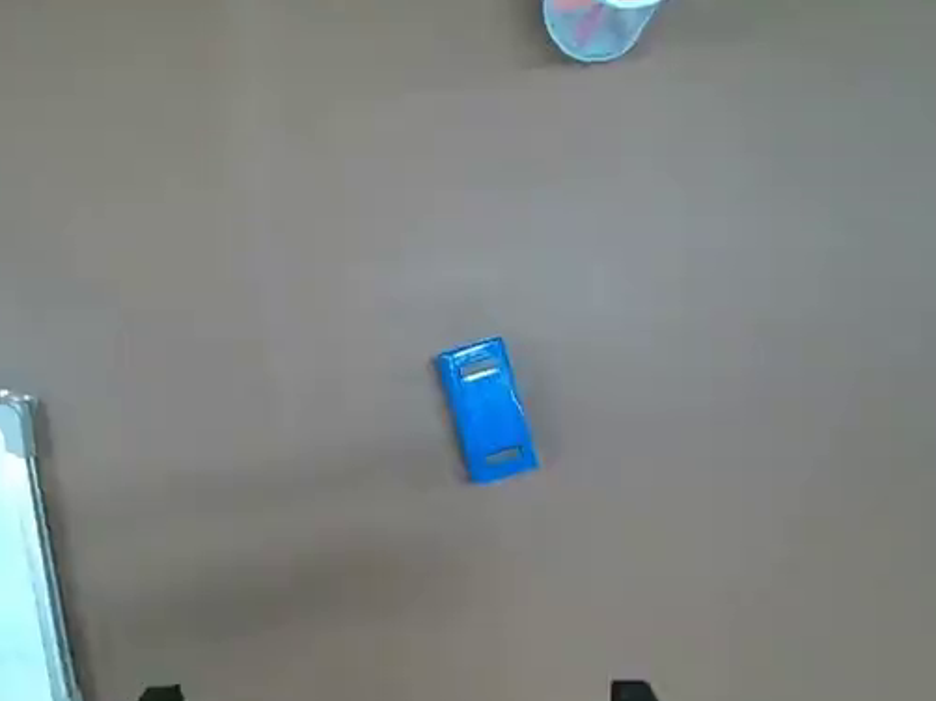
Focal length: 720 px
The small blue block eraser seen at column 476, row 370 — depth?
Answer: 0.561 m.
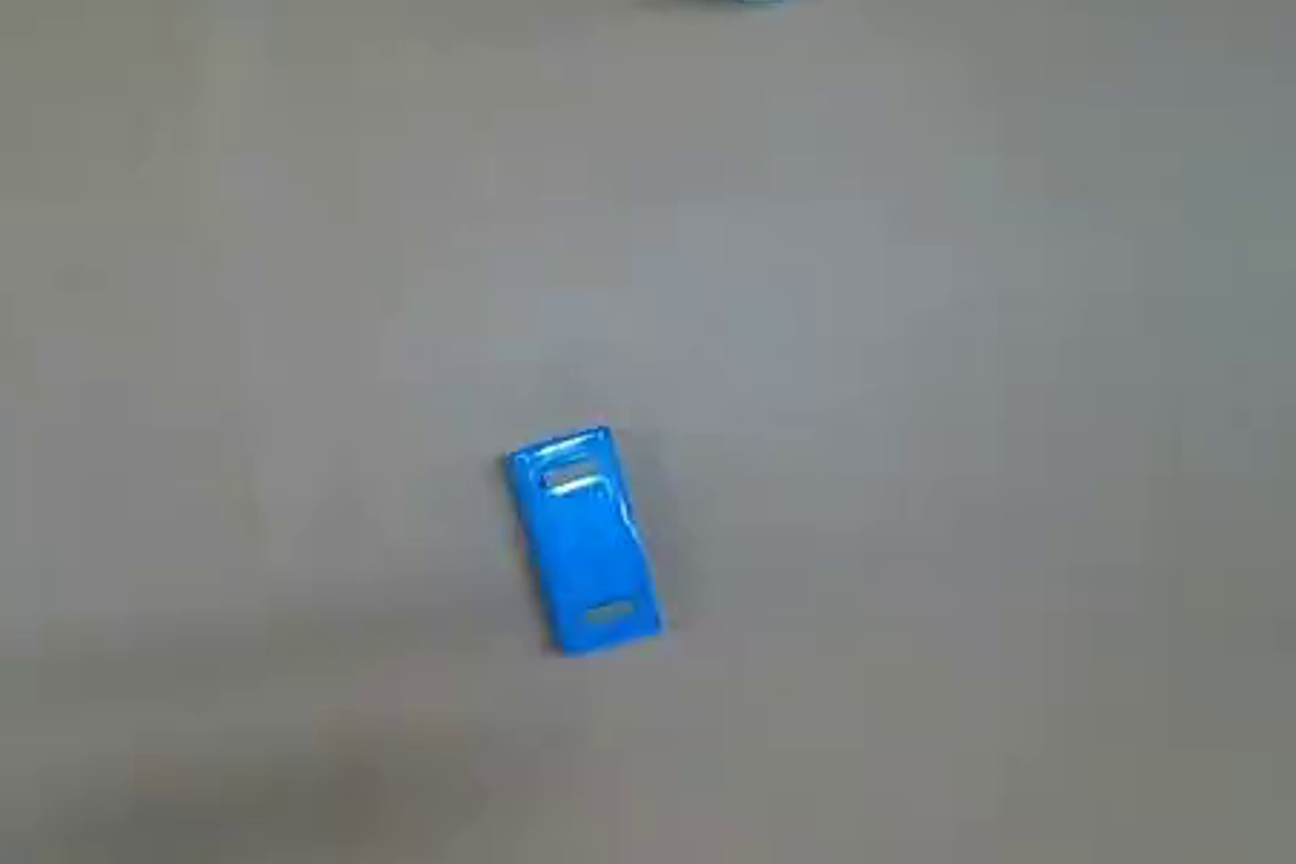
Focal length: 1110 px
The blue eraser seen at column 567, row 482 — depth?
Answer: 0.552 m.
